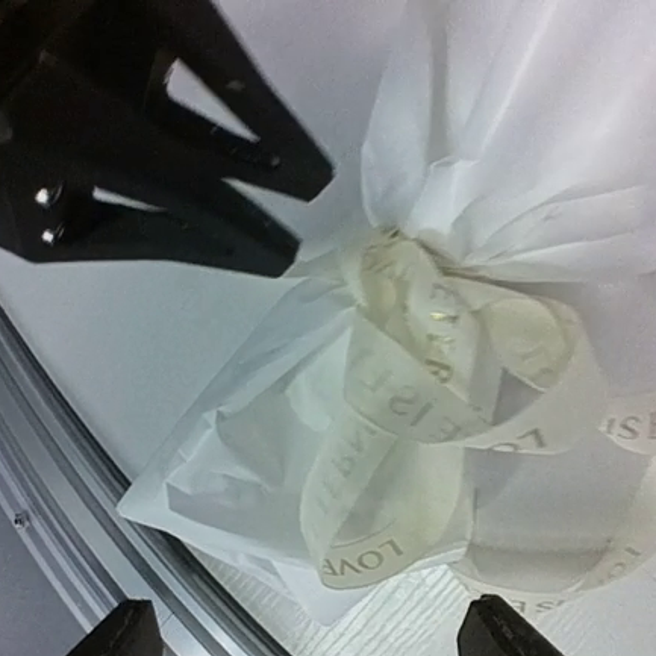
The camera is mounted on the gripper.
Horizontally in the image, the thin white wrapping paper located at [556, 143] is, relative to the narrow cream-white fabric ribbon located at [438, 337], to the right.
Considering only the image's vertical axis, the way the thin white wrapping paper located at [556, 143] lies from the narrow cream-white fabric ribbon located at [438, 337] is up.
